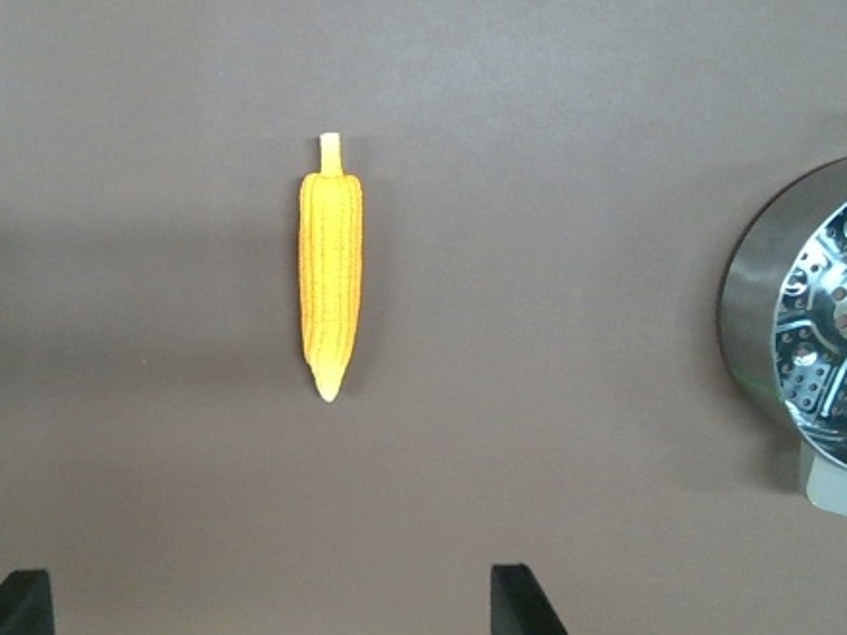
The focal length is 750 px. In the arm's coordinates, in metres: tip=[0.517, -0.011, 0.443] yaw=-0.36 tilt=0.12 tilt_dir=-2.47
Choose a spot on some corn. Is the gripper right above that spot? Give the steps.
Corn: pixel (330, 197)
Going straight down, the gripper lands at: (338, 265)
Gap right in the picture ≈ -0.006 m
Gap up in the picture ≈ 0.051 m
Picture right, in the arm's axes = (cos(yaw), sin(yaw)) = (cos(-0.36), sin(-0.36)) = (0.936, -0.352)
Picture up, in the arm's axes = (-sin(yaw), cos(yaw)) = (0.352, 0.936)
Move = gap right × picture right + gap up × picture up = -0.006 × (0.936, -0.352) + 0.051 × (0.352, 0.936) = (0.012, 0.050) m
New position = tip + move = (0.517, -0.011) + (0.012, 0.050) = (0.529, 0.039) m
Length of the move = √(0.012² + 0.050²) = 0.051 m
Lined up (within 0.02 m)? 0.051 ≥ 0.02, so no
